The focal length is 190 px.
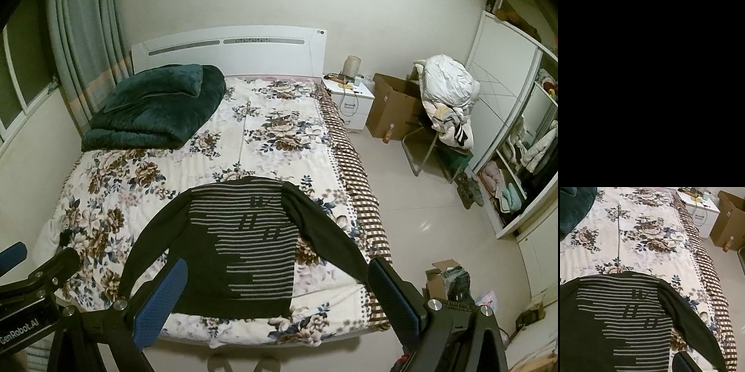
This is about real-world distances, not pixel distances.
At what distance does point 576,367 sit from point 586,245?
661 mm

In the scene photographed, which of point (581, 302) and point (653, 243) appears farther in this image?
point (653, 243)

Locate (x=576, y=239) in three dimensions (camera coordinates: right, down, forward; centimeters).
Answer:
(-42.3, -23.5, 99.4)

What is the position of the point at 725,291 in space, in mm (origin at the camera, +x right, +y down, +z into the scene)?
(733, 97, 1762)

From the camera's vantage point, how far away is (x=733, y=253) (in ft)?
7.258

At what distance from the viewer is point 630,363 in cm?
65.6

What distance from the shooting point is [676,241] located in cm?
119.9

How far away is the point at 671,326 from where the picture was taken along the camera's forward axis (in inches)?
31.30

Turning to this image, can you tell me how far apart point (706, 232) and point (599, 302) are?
1.621 meters

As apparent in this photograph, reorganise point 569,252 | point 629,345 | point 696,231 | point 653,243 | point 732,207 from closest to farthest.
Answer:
point 629,345 < point 569,252 < point 653,243 < point 696,231 < point 732,207

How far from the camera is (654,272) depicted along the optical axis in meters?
0.975

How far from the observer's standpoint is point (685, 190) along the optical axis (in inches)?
73.68

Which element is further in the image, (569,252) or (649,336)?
(569,252)

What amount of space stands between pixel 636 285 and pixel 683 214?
0.889m

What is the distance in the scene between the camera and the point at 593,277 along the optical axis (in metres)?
0.825

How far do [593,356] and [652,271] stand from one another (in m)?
0.524

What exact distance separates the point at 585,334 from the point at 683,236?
915mm

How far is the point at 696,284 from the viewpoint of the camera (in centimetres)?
99.3

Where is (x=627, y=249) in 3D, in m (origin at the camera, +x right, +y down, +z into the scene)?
(-0.137, -0.165, 1.036)

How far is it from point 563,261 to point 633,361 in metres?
0.600

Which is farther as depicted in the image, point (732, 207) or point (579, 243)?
point (732, 207)

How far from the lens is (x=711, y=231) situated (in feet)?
7.235

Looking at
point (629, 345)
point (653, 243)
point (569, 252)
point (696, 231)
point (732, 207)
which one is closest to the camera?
point (629, 345)
